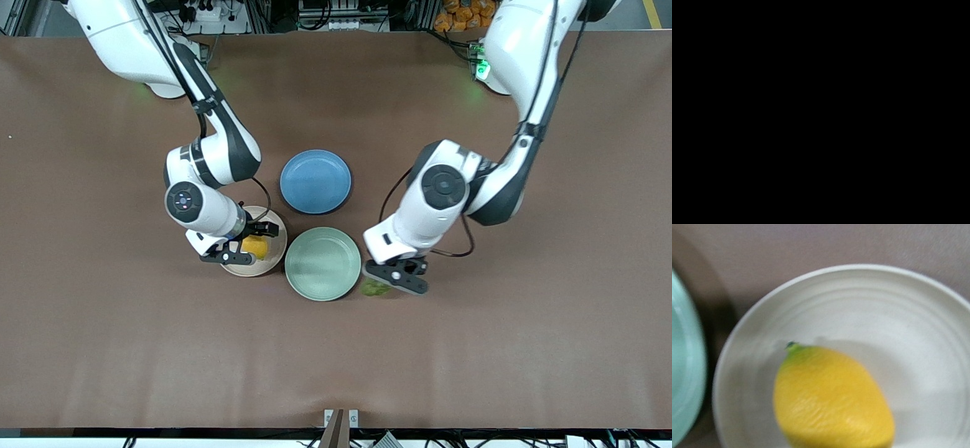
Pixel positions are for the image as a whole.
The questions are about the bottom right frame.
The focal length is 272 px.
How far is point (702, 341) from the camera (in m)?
0.20
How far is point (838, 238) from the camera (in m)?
0.18
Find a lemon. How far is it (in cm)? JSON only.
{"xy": [833, 410], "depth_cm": 14.9}
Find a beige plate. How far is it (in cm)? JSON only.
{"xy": [954, 364], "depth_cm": 18.0}
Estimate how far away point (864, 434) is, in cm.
15.4
